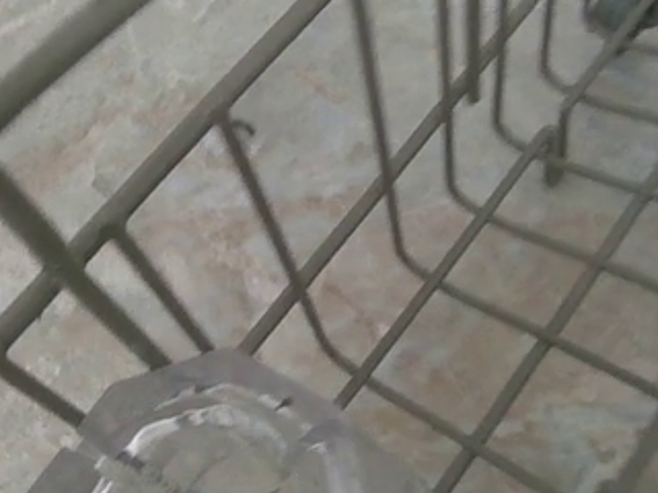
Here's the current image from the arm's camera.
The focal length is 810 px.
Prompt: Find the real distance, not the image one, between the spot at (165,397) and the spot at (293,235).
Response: 17.0cm

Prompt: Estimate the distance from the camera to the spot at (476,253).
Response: 30.2cm

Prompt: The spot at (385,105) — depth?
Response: 34.1cm

